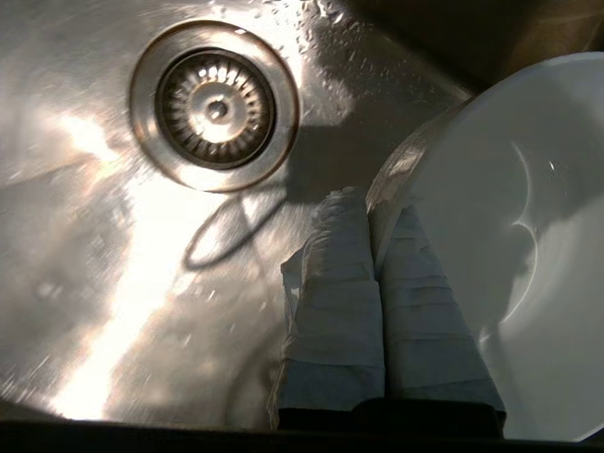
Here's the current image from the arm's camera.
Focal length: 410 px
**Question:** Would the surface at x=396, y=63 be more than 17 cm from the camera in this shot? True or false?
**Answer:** True.

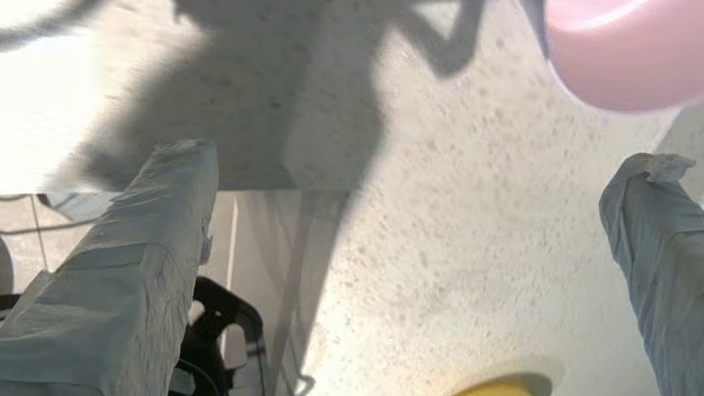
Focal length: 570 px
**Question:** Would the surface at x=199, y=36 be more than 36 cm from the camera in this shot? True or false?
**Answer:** False.

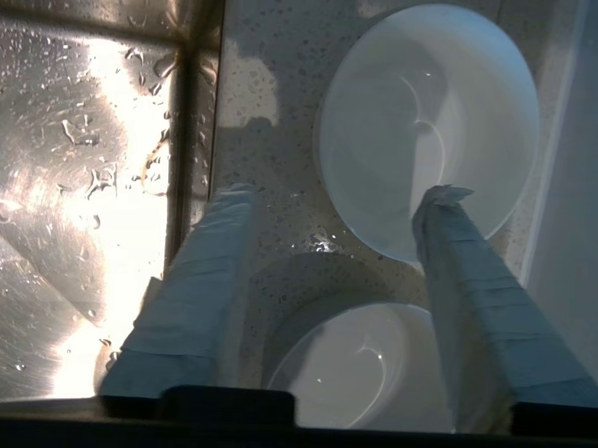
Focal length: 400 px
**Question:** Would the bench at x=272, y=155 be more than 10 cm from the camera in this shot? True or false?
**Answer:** True.

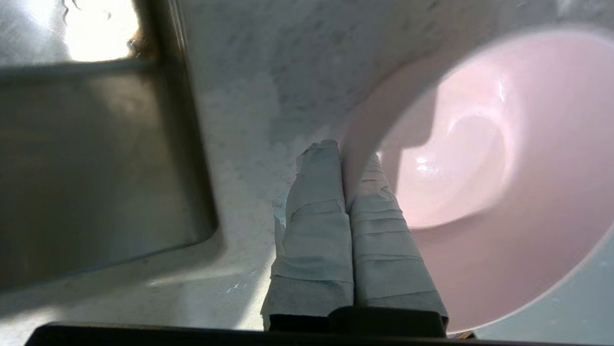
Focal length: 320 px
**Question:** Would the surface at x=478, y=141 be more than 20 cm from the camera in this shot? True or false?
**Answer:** False.

